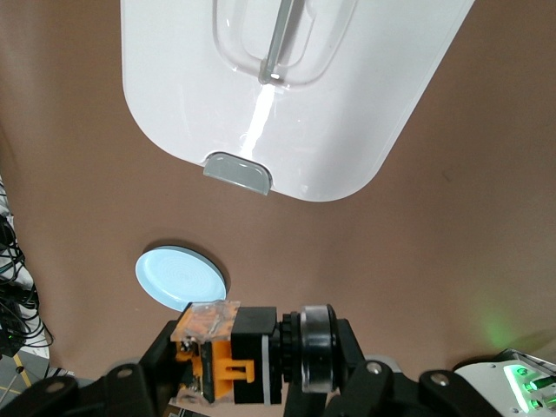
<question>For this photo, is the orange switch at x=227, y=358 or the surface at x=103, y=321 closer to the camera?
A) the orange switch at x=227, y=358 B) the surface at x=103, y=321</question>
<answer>A</answer>
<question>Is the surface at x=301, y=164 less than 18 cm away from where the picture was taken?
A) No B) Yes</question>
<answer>A</answer>
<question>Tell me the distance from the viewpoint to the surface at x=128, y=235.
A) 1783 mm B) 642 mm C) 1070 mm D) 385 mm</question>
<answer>B</answer>
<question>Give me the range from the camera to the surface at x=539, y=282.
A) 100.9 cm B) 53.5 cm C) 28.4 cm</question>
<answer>B</answer>
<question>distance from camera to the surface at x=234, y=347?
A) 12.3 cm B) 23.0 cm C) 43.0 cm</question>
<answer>A</answer>
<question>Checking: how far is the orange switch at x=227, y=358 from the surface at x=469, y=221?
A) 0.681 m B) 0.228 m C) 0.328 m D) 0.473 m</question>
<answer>D</answer>
